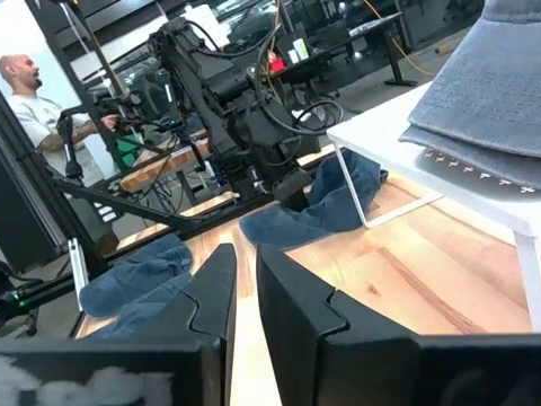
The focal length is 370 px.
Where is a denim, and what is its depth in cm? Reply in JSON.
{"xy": [160, 261], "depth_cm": 64.3}
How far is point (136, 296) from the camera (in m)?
0.629
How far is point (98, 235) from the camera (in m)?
0.825
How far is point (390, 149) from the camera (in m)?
0.340
